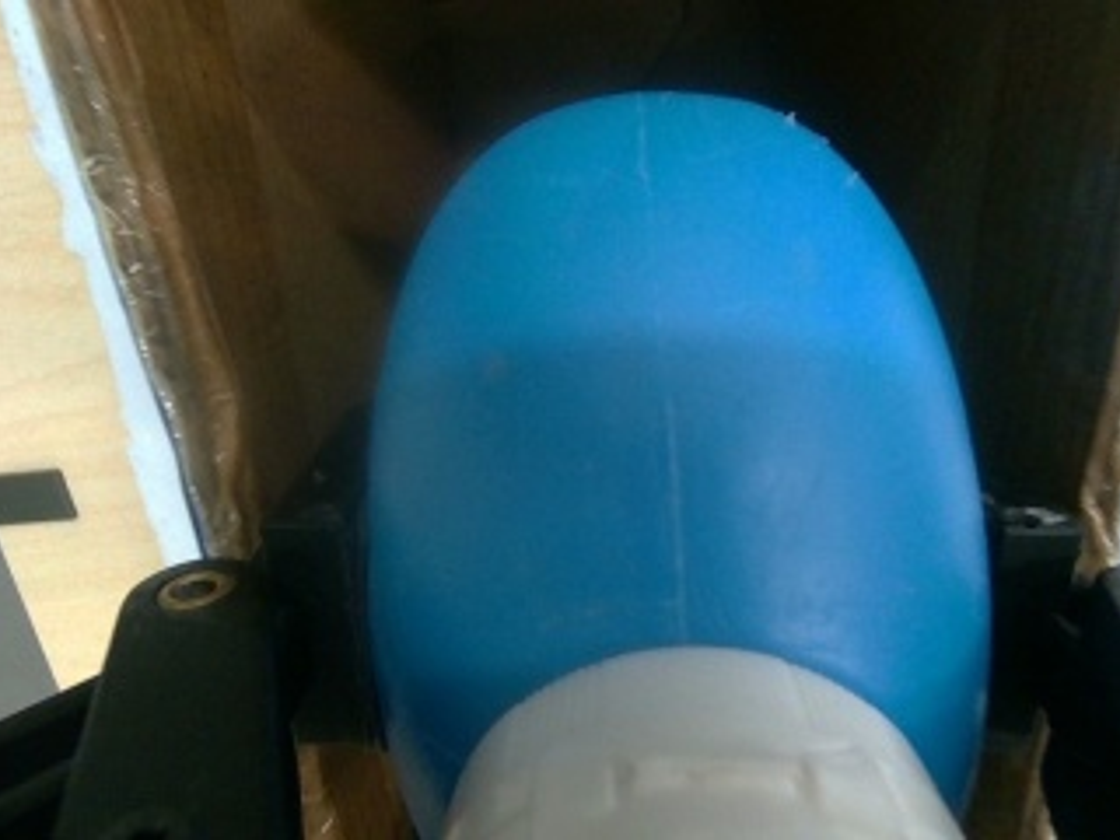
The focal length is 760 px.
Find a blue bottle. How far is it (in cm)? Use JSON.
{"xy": [670, 456], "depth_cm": 6.7}
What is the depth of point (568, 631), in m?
0.065
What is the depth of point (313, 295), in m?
0.110
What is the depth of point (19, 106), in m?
0.239
